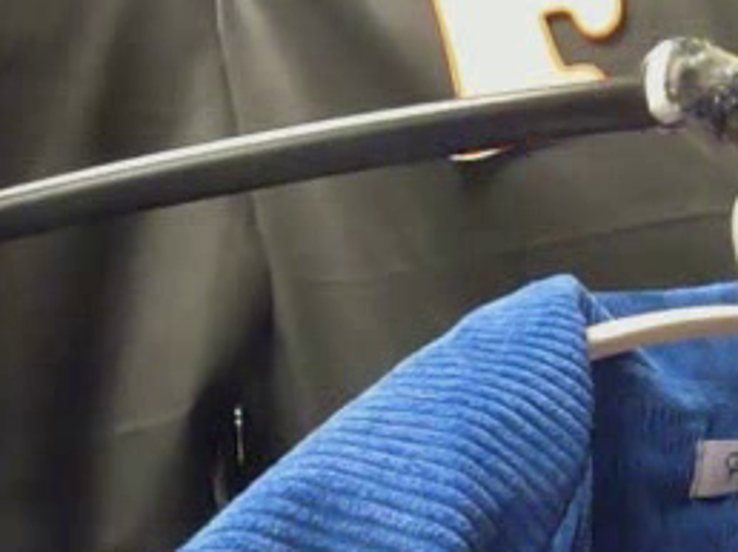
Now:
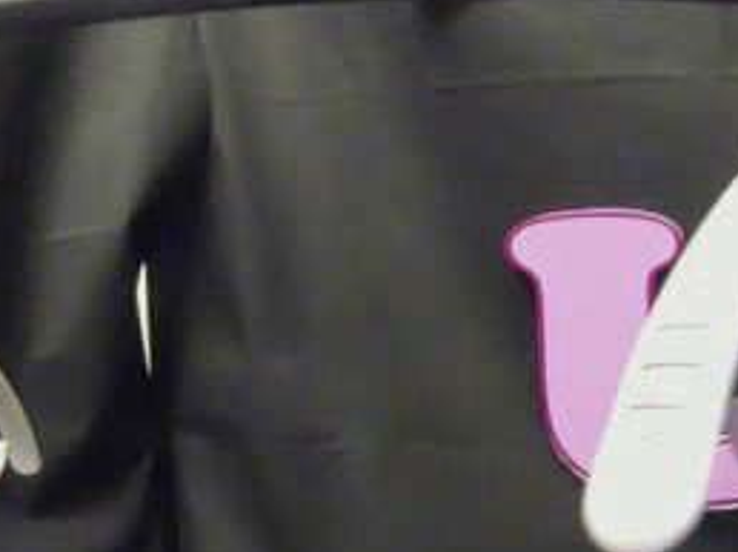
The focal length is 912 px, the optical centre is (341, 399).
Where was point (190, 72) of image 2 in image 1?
[248, 258]
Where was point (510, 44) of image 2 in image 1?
[548, 201]
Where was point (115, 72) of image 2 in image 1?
[176, 262]
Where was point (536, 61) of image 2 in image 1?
[575, 216]
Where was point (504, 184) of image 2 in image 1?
hidden
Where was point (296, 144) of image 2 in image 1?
[354, 317]
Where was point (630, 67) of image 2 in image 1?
[668, 205]
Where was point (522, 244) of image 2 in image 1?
hidden
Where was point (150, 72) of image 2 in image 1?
[210, 260]
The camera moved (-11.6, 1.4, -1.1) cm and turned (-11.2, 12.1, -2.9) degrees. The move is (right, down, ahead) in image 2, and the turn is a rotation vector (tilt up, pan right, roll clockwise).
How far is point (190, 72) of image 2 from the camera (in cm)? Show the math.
In image 1: (248, 258)
Lens distortion: too large to triangulate
Estimated depth ≈ 81.3 cm
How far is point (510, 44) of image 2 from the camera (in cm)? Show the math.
In image 1: (548, 201)
Lens distortion: too large to triangulate
Estimated depth ≈ 74.6 cm
